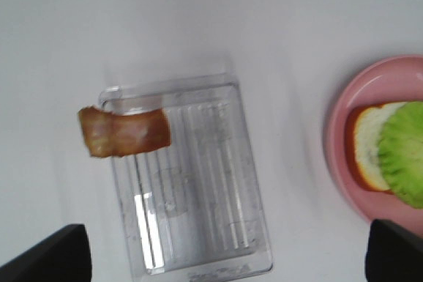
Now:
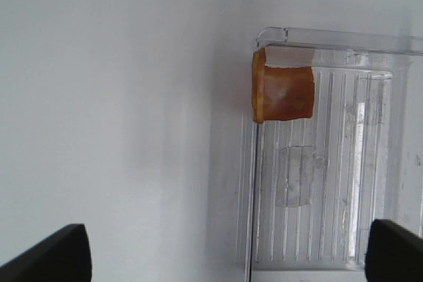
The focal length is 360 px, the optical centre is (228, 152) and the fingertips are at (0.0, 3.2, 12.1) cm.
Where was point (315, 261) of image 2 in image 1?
[201, 255]
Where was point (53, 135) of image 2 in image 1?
out of view
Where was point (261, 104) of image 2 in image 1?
[99, 144]
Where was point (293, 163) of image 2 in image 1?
[166, 183]
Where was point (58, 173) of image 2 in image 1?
out of view
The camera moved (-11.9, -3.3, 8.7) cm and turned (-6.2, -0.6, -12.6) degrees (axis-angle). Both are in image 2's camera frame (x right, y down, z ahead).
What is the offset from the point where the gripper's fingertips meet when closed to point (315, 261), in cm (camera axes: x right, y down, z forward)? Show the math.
Match in image 1: (201, 255)
Lens distortion: small
With the camera's turn undone = (201, 255) rotated by (6.2, 0.6, 12.6) degrees = (188, 207)
Disparity in x = 188 − 315 = -127 px
Pixels from centre = 188 − 228 = -40 px
Depth = (focal length × move right − pixels from centre × move ahead) / disparity = (360 × (-11.9) − (-40) × 8.7) / (-127) = (-4284 − (-348)) / (-127) = -3936 / (-127) = 31.0 cm
Right of the camera = (x − centre x) × depth / focal length = (315 − 228) × 31.0 / 360 = 7.5 cm
Down from the camera = (y − centre y) × depth / focal length = (261 − 152) × 31.0 / 360 = 9.4 cm
From the fingertips = (right, down, depth) − fingertips = (7.5, 9.4, 31.0) − (0.0, 3.2, 12.1) = (7.5, 6.2, 18.9) cm
Between the fingers? no
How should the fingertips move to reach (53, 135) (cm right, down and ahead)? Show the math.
Match in image 1: out of view, so can't triangulate
Depth ≈ 27.9 cm
Right of the camera ≈ -13.4 cm
Down from the camera ≈ -1.3 cm
From the fingertips = (right, down, depth) − fingertips = (-13.4, -1.3, 27.9) − (0.0, 3.2, 12.1) = (-13.4, -4.5, 15.8) cm
Between the fingers? no
